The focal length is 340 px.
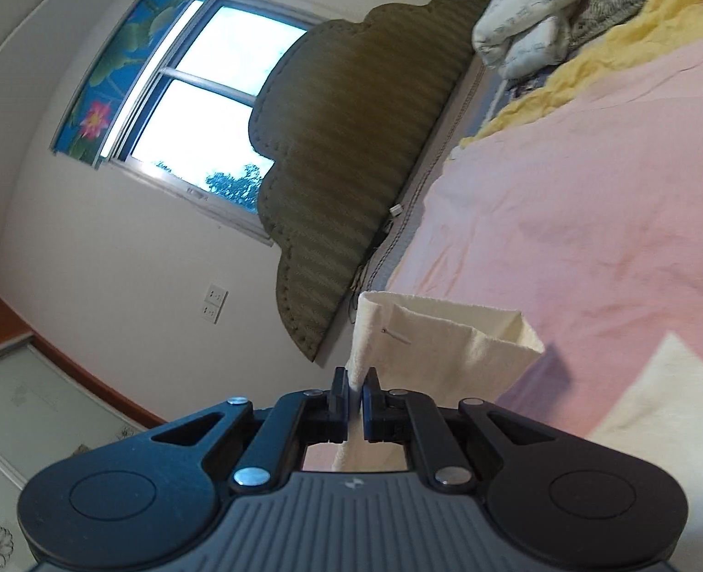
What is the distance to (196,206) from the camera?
1461 mm

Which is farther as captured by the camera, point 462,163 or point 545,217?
point 462,163

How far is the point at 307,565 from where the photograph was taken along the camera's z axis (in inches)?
1.40

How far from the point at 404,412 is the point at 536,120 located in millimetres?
487

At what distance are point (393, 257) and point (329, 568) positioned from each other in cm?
100.9

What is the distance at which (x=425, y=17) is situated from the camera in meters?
1.257

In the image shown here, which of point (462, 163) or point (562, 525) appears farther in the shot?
point (462, 163)

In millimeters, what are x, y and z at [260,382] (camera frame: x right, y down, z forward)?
(-445, 462, 1570)

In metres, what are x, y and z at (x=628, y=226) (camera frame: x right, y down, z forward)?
(0.204, -0.047, 0.189)

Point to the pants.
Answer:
[449,347]

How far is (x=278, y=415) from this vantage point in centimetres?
8.2

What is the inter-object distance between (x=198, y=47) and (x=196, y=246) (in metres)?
1.090

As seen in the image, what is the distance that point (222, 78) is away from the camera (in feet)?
4.559

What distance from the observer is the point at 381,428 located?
0.091m

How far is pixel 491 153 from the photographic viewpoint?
513 millimetres

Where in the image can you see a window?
(197, 94)

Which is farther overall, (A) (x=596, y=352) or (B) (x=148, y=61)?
(B) (x=148, y=61)

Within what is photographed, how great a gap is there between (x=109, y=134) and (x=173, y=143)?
0.407 metres

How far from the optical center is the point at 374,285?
1.082m
